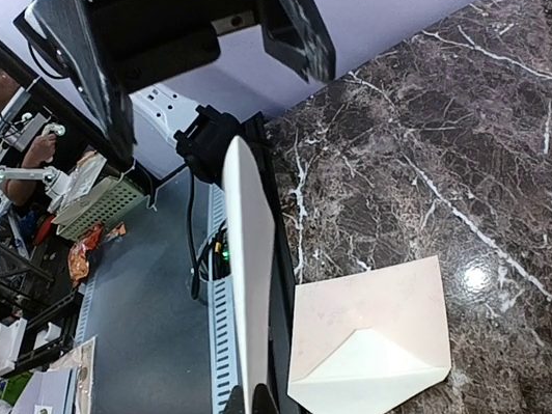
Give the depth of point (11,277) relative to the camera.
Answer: About 261.9 cm from the camera.
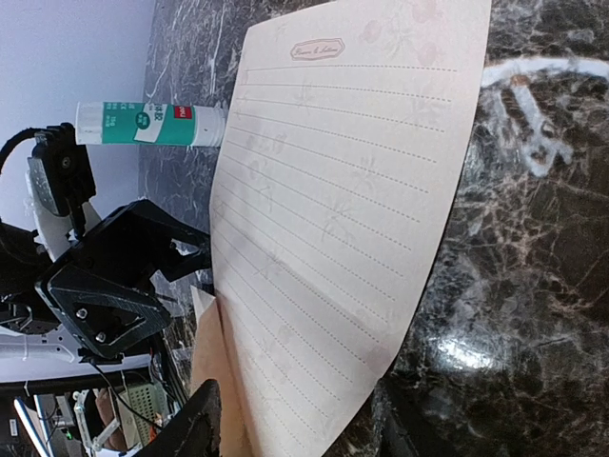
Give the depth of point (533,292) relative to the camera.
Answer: About 5.6 cm from the camera.
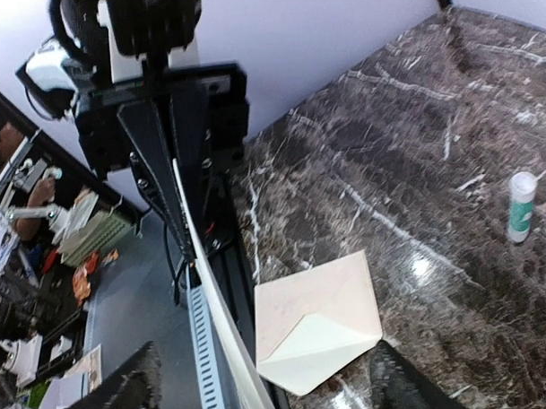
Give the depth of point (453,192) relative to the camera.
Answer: About 33.4 cm from the camera.
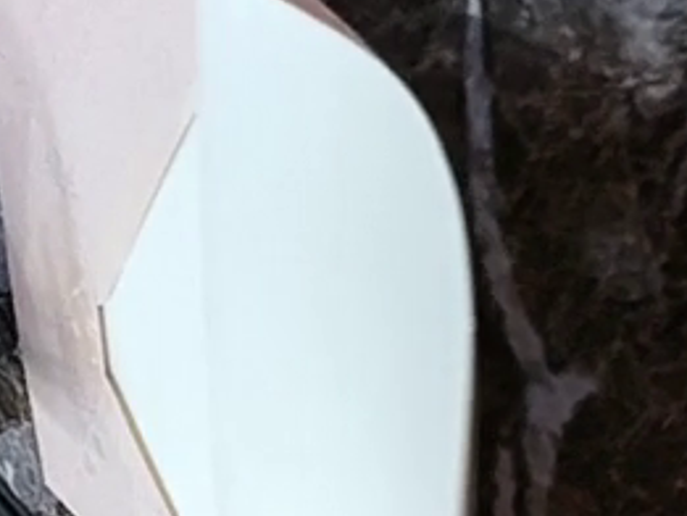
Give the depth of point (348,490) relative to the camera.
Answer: About 12.3 cm from the camera.
